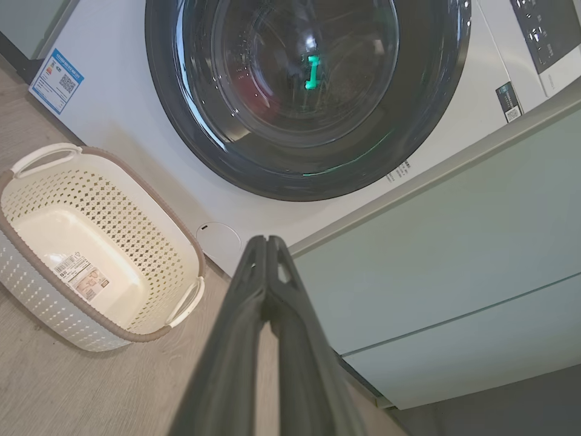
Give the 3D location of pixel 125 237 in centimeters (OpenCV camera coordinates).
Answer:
(-32.1, 3.7, 56.2)

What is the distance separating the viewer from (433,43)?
0.433m

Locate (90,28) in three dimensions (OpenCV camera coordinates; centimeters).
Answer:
(-34.4, -32.6, 47.3)

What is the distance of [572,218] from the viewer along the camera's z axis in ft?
1.993

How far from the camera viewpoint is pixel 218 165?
551 mm

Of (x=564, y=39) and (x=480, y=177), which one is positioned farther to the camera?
(x=480, y=177)

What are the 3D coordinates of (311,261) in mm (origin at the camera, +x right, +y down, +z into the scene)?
(51, 104, 726)

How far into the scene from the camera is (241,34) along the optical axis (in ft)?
1.581

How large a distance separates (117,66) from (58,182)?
0.231m

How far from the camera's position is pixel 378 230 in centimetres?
65.5

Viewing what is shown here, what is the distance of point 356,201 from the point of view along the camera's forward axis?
612mm

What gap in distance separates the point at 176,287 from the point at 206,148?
263 mm

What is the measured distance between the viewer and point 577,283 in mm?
709

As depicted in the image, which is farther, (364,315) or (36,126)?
(364,315)

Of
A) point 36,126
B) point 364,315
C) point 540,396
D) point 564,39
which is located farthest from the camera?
point 540,396

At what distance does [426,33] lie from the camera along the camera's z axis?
0.430 meters

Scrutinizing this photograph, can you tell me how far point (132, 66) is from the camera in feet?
1.647

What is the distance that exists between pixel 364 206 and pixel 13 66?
0.781 m

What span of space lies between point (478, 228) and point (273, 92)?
0.501 meters

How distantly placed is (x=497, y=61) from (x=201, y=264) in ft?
1.920

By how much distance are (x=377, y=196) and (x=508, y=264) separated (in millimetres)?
363

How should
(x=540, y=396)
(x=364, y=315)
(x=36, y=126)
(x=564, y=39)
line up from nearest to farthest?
(x=564, y=39), (x=36, y=126), (x=364, y=315), (x=540, y=396)

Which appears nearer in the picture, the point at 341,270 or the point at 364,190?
the point at 364,190
